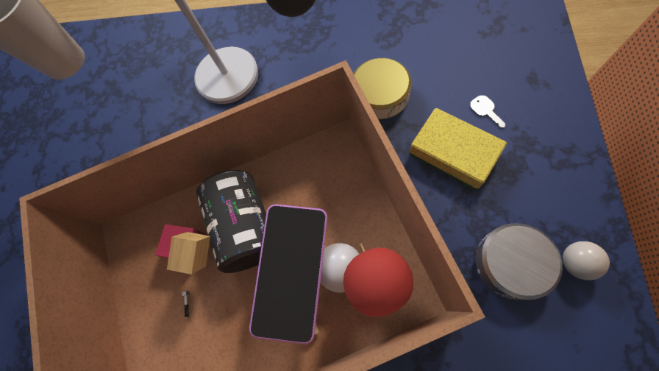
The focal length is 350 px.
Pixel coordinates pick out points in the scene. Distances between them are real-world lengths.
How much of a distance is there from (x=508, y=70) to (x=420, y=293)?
34.6 cm

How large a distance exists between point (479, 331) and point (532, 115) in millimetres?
297

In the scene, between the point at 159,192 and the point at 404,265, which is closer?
the point at 404,265

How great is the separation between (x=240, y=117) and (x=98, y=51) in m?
0.398

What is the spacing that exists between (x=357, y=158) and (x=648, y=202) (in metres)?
0.609

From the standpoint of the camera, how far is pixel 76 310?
0.394 m

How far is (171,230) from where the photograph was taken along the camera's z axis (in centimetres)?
44.0

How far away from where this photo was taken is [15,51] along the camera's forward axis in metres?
0.331

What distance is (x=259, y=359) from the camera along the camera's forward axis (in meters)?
0.416

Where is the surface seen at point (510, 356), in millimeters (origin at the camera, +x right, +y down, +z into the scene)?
(202, 191, 390)

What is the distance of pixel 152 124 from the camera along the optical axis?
550mm

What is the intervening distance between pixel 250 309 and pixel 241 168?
19.4 cm

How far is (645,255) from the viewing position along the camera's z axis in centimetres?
68.5

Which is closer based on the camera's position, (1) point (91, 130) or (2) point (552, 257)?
(2) point (552, 257)

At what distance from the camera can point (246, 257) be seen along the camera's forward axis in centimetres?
39.4

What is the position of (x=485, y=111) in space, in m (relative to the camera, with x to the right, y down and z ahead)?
(0.219, -0.103, 0.488)

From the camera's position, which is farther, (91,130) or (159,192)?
(91,130)

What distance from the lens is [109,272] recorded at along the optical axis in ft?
1.552

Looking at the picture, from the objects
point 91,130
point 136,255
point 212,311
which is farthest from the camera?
point 91,130

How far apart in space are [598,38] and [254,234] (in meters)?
1.459

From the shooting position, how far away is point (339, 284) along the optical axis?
388 millimetres

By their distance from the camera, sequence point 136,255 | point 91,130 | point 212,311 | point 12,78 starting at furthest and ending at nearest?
point 12,78, point 91,130, point 136,255, point 212,311

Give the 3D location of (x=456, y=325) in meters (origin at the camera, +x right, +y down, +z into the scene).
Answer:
(0.109, 0.120, 0.298)
